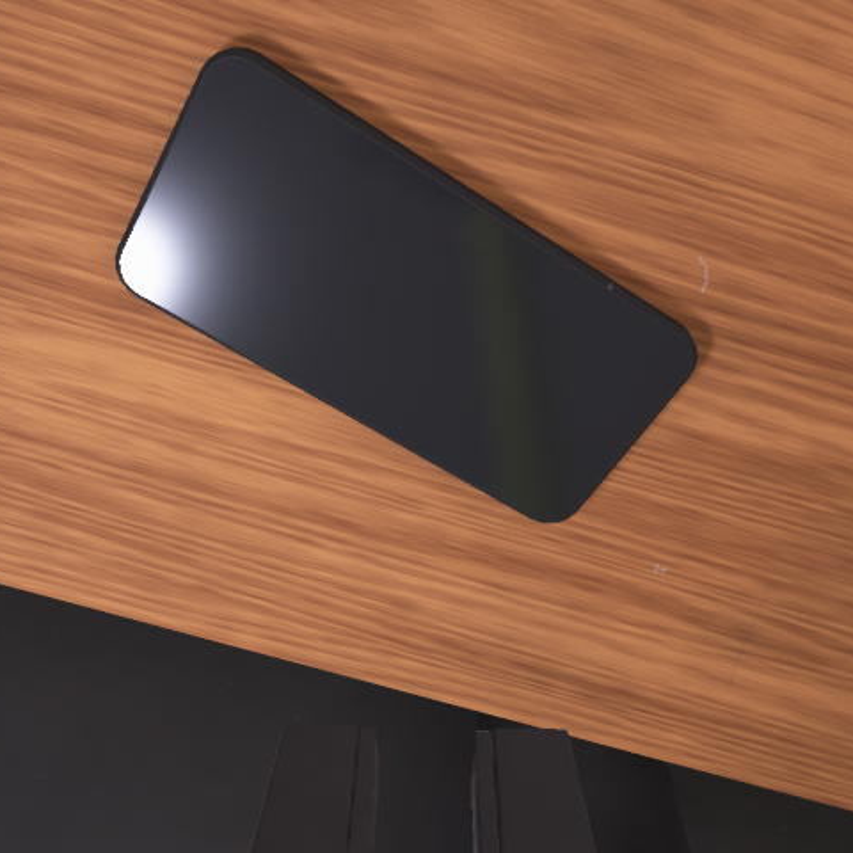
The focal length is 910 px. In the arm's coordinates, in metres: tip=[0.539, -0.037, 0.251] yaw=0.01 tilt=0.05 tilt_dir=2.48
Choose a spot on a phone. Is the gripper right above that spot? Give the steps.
Phone: pixel (395, 292)
Where the gripper would land: (455, 314)
Gap right in the picture ≈ -0.017 m
Gap up in the picture ≈ 0.006 m
Picture right, in the arm's axes = (cos(yaw), sin(yaw)) = (cos(0.01), sin(0.01)) = (1.000, 0.010)
Picture up, in the arm's axes = (-sin(yaw), cos(yaw)) = (-0.010, 1.000)
Move = gap right × picture right + gap up × picture up = -0.017 × (1.000, 0.010) + 0.006 × (-0.010, 1.000) = (-0.017, 0.006) m
Target = tip + move = (0.539, -0.037) + (-0.017, 0.006) = (0.522, -0.031) m
Length of the move = √((-0.017)² + 0.006²) = 0.018 m
Lined up (within 0.02 m)? 0.018 < 0.02, so yes
